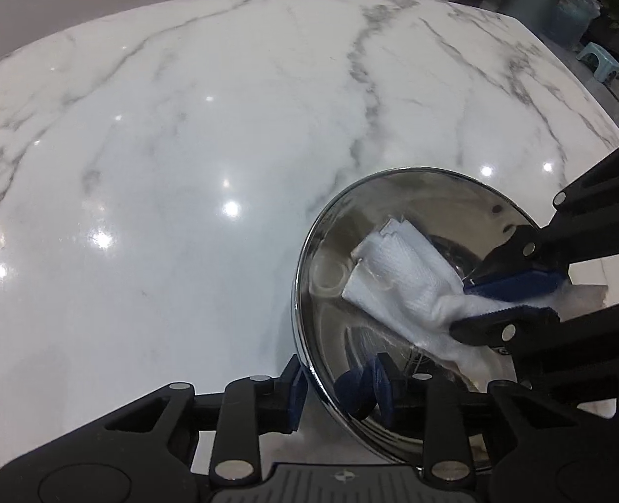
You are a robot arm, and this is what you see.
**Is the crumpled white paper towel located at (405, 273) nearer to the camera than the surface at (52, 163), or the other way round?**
The crumpled white paper towel located at (405, 273)

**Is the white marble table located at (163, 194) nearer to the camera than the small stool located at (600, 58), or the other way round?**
The white marble table

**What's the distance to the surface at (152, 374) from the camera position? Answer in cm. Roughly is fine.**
16 cm

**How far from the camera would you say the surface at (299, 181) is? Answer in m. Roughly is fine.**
0.22 m

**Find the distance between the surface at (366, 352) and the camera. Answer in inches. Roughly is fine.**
6 in

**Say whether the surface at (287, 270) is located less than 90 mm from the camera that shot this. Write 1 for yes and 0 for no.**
0

